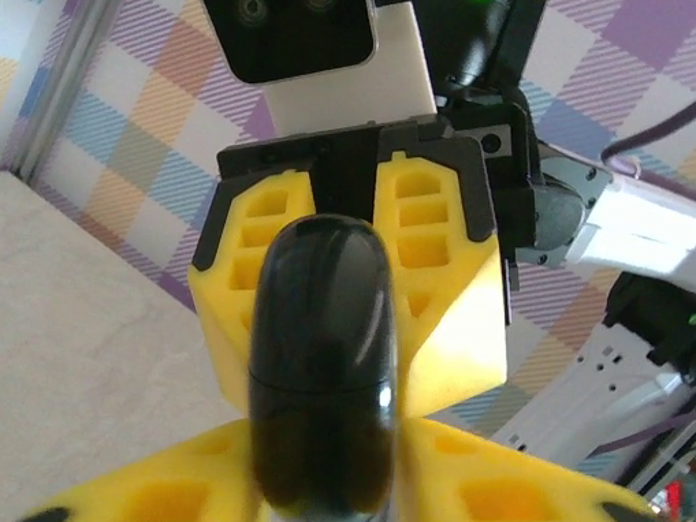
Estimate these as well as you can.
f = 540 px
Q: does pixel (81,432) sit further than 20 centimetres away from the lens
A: yes
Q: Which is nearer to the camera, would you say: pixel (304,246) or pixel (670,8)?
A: pixel (304,246)
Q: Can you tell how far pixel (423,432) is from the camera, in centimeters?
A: 8.1 centimetres
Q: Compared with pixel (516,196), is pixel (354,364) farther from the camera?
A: no
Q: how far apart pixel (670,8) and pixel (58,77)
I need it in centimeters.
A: 86.1 centimetres
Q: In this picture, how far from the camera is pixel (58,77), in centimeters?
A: 81.2 centimetres
